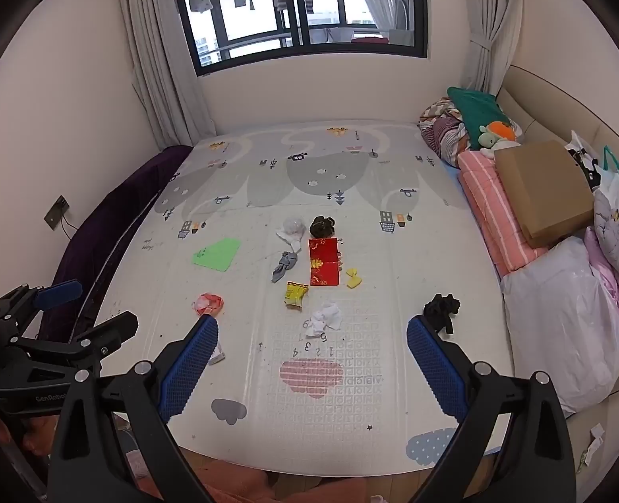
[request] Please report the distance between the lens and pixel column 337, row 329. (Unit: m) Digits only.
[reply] 0.647
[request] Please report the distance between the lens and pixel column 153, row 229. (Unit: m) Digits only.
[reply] 1.006
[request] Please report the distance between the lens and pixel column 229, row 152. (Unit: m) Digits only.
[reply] 1.336
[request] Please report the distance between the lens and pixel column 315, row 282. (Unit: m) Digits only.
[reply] 0.744
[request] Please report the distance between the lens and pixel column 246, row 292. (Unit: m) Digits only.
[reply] 0.748
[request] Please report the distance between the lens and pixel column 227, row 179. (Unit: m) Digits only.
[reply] 1.150
